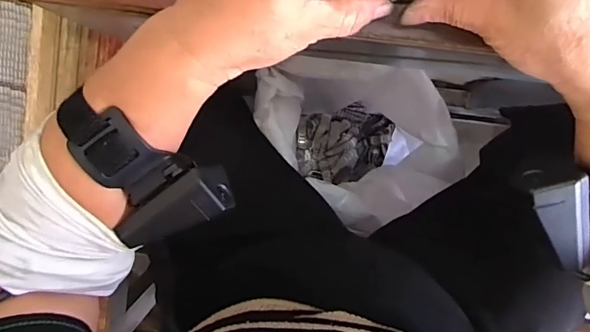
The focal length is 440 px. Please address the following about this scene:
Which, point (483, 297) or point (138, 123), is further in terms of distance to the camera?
point (483, 297)

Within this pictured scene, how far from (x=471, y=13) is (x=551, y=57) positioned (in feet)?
0.149

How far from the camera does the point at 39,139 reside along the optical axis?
248mm

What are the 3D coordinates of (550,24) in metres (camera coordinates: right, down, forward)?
(0.117, -0.065, 0.204)

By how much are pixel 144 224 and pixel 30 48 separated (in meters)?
0.248

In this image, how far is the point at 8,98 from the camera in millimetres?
412

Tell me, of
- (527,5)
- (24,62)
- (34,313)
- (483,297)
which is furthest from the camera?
(483,297)

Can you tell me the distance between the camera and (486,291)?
453 mm

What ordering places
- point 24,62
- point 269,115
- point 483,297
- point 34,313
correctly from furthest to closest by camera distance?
point 269,115
point 483,297
point 24,62
point 34,313

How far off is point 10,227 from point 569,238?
12.33 inches

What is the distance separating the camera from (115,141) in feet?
0.765

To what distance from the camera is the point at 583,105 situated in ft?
0.737

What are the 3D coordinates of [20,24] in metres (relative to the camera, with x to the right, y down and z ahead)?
(-0.247, -0.128, 0.400)

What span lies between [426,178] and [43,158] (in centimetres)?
57.0

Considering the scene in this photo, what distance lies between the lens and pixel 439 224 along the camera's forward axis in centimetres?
50.9

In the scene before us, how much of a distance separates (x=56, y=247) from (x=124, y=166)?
0.215 ft

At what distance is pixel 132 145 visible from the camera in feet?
0.778

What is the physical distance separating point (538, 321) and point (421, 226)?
0.491 ft

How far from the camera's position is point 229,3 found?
0.212m

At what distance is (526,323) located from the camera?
0.431 metres

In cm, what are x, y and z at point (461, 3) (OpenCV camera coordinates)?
(8.7, -8.5, 23.3)

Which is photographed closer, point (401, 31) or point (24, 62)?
point (401, 31)

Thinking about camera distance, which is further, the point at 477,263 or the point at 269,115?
the point at 269,115
